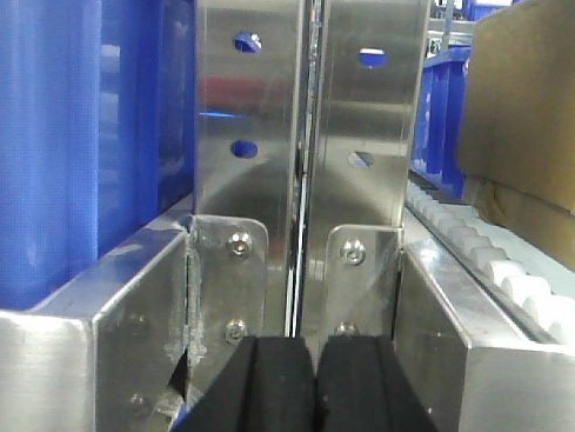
1. Which has the larger distance to the camera, the point at <331, 387> or the point at <294, 7>?
point at <294, 7>
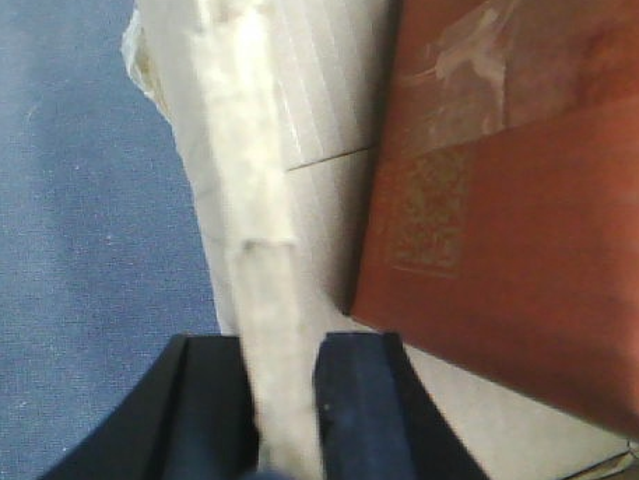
2. Which has the larger distance to the camera, the point at <445, 39> or the point at <506, 233>?
point at <445, 39>
